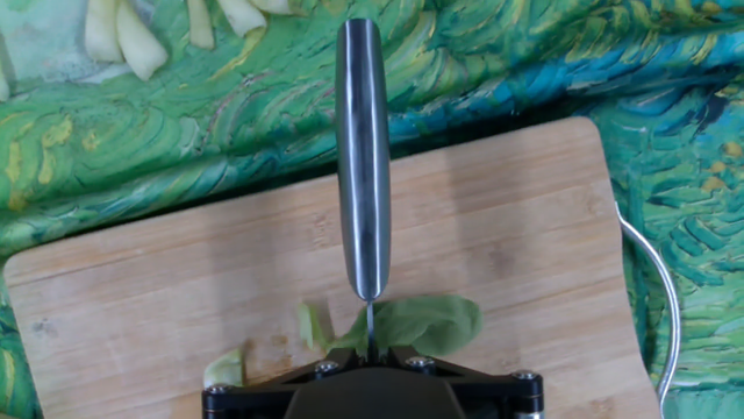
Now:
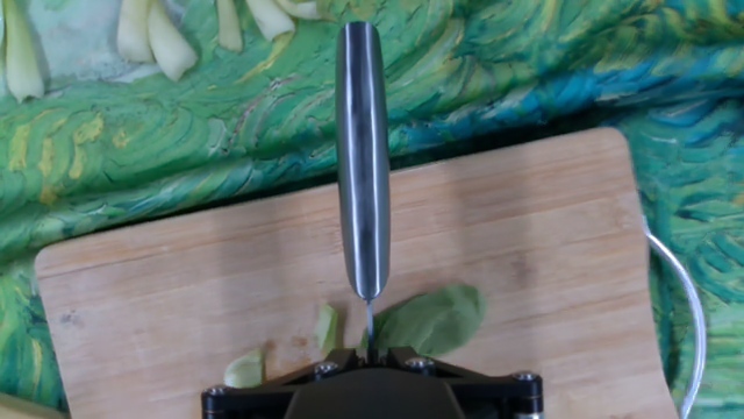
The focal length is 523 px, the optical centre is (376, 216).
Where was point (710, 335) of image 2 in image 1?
[685, 319]
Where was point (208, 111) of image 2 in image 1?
[180, 110]
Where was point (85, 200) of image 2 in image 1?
[56, 204]
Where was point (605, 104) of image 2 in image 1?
[575, 92]
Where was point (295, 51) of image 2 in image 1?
[267, 48]
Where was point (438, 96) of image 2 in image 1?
[413, 88]
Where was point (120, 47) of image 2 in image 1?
[88, 47]
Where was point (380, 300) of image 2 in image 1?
hidden
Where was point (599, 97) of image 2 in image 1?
[570, 85]
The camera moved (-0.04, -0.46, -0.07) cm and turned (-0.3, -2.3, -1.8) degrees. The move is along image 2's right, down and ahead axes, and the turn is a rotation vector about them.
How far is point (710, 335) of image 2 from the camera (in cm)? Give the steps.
In image 1: (685, 319)
Lens distortion: small
Without the rotation = (685, 319) rotated by (0.3, 2.3, 1.8) degrees = (710, 329)
Disparity in y = 329 - 335 = -6 px, too small to triangulate
Estimated depth ≈ 31.1 cm
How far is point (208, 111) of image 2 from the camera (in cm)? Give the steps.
In image 1: (180, 110)
Lens distortion: small
Without the rotation = (180, 110) rotated by (0.3, 2.3, 1.8) degrees = (207, 103)
Disparity in y = 103 - 111 = -8 px, too small to triangulate
Estimated depth ≈ 30.7 cm
